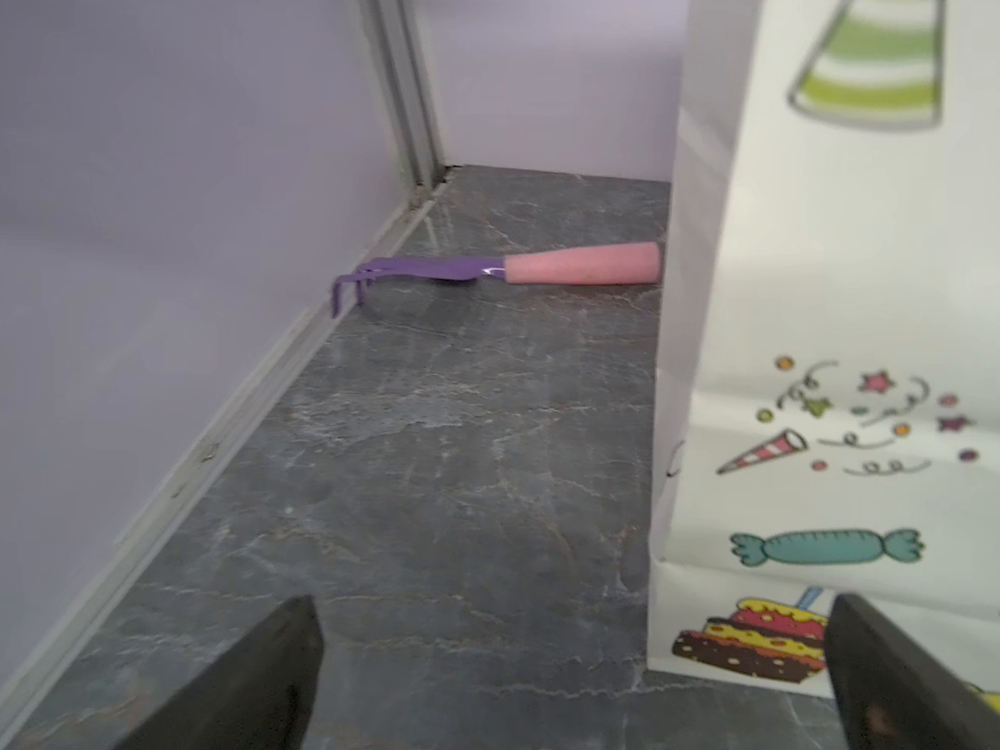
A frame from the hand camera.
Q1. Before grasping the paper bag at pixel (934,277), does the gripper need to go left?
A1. No

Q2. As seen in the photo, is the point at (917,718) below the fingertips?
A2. Yes

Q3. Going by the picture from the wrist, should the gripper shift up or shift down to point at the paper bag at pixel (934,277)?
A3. Up

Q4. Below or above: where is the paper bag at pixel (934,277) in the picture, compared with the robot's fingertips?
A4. Above

